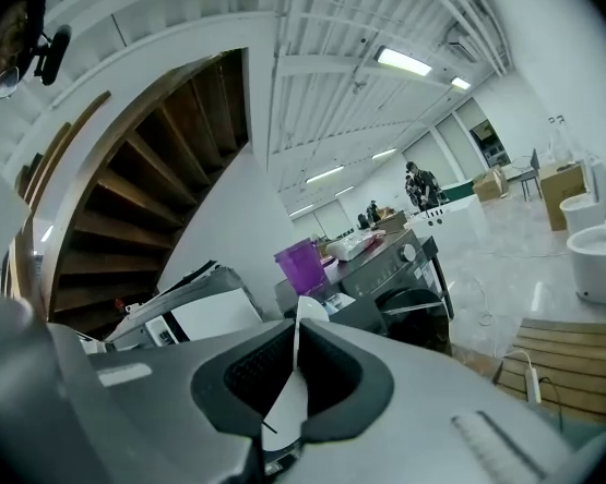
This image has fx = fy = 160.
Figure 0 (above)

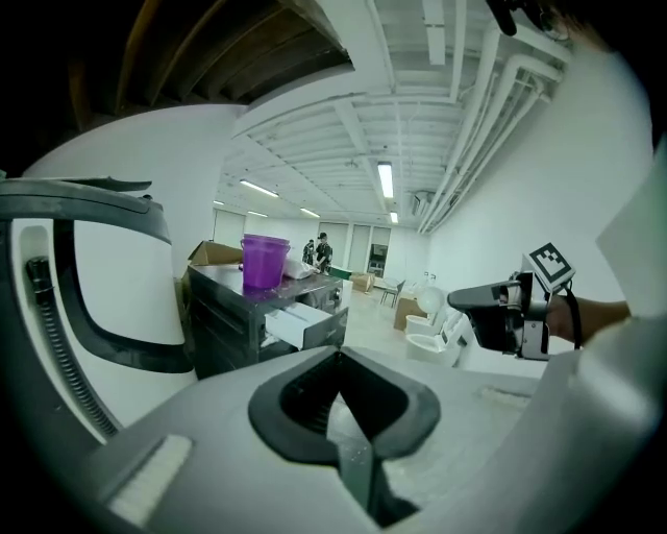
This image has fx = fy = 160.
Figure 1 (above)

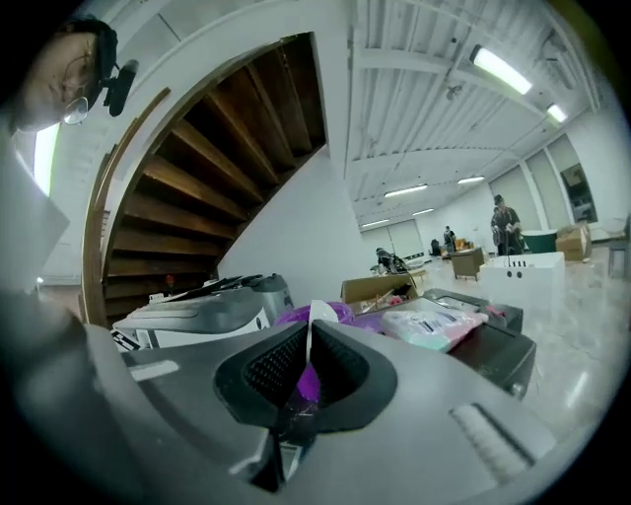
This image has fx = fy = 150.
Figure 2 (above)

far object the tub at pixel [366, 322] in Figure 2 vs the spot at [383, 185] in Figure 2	The spot at [383, 185] in Figure 2.
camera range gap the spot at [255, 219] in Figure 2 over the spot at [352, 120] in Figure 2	46 cm.
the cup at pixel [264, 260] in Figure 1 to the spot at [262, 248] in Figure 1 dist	4 cm.
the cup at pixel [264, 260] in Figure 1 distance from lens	47 cm.
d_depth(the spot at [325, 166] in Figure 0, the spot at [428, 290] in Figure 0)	358 cm.
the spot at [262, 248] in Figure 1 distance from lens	46 cm.
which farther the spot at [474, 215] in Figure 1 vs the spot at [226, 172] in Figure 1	The spot at [226, 172] in Figure 1.
